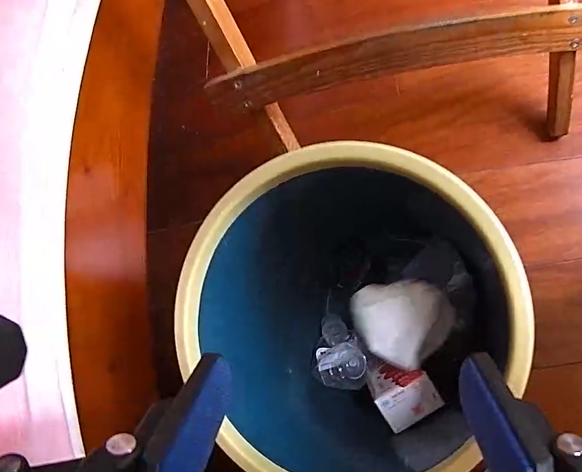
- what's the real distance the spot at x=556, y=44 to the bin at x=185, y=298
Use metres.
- roughly 0.392 metres
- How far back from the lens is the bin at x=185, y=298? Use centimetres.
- roughly 29.4 centimetres
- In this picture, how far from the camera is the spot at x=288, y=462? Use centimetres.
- roughly 27.3 centimetres
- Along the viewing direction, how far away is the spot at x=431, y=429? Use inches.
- roughly 11.8 inches
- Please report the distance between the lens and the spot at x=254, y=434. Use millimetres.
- roughly 287 millimetres
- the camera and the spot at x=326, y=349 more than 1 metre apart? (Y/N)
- N
